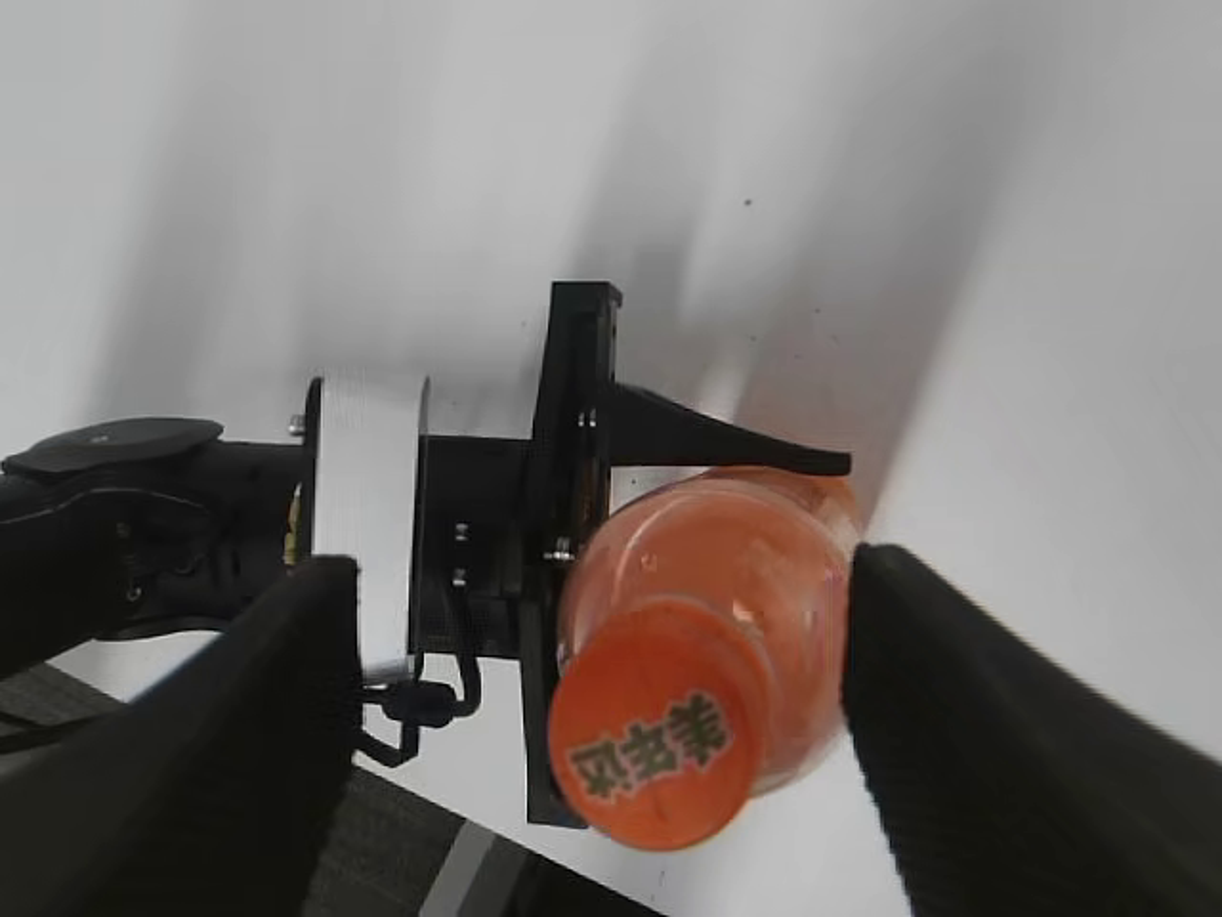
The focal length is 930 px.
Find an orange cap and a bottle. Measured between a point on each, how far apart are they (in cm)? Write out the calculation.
Orange cap: pixel (655, 730), depth ≈ 12.6 cm
Bottle: pixel (707, 597), depth ≈ 14.9 cm
Difference in the image plane ≈ 1.6 cm
Depth difference = 14.9 - 12.6 = 2.3 cm
Total distance = √(difference in the image plane² + depth difference²) = √(1.6² + 2.3²) = 2.8 cm
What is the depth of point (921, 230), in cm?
33.2
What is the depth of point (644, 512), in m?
0.181
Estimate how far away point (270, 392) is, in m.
0.428
